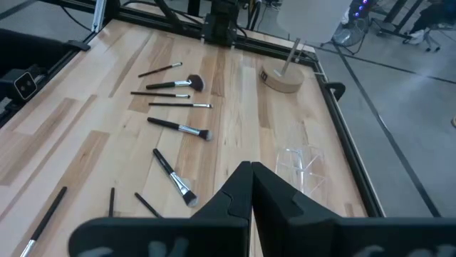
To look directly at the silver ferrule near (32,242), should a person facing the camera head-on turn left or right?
Right.

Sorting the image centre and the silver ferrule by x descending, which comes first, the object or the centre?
The centre.

